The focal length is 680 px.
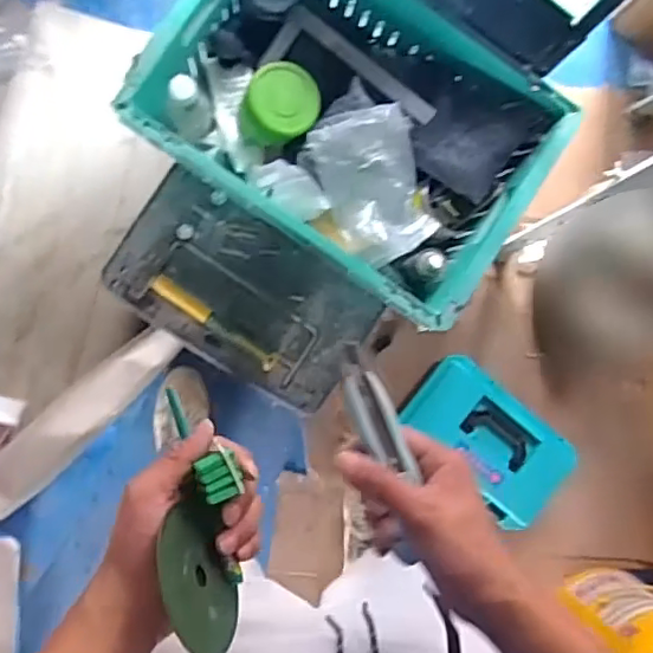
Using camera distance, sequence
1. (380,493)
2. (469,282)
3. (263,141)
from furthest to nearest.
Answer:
1. (263,141)
2. (469,282)
3. (380,493)

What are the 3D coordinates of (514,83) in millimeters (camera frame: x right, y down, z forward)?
(283, -367, 1034)

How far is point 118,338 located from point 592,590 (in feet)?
3.306

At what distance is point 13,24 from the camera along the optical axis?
1.200 m

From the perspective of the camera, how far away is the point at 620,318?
1380 mm

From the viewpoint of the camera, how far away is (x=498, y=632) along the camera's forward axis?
436 mm

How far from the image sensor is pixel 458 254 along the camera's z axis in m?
1.082

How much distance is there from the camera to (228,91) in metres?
1.120

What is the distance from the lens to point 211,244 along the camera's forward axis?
1.183m

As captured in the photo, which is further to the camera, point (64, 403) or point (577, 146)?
point (577, 146)

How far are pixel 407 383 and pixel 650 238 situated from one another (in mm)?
533

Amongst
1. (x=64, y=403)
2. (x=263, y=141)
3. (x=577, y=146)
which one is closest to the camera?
(x=263, y=141)

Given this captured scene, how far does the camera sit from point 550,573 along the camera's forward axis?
60.40 inches

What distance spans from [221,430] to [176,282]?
0.327 metres

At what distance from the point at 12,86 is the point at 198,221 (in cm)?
42.3

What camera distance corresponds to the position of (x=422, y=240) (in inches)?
42.22

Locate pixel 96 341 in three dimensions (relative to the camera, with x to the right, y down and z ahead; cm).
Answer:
(-41.9, 2.7, 124.6)

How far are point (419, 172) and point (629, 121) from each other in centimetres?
57.7

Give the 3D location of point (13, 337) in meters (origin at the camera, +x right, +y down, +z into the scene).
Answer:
(-0.586, 0.021, 1.281)

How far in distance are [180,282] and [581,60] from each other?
36.13 inches

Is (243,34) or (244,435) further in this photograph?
(244,435)

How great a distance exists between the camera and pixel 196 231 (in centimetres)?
116.7

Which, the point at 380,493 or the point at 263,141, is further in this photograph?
the point at 263,141
